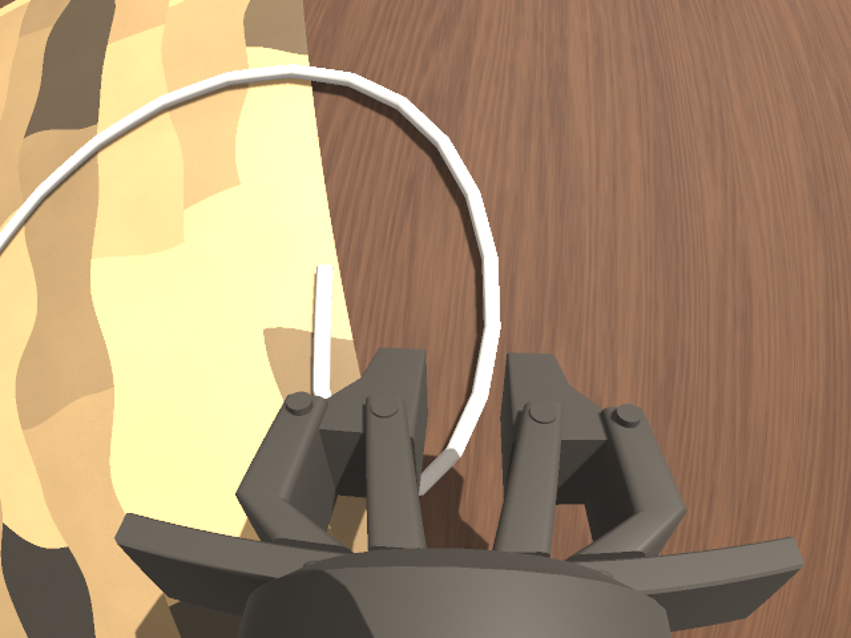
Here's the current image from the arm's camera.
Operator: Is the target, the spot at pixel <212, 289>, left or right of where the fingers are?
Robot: left
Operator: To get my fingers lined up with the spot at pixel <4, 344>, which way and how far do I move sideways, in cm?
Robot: left 16.4
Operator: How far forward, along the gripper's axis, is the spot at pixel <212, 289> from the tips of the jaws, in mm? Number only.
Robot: 37
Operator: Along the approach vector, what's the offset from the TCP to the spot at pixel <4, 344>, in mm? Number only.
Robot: 11
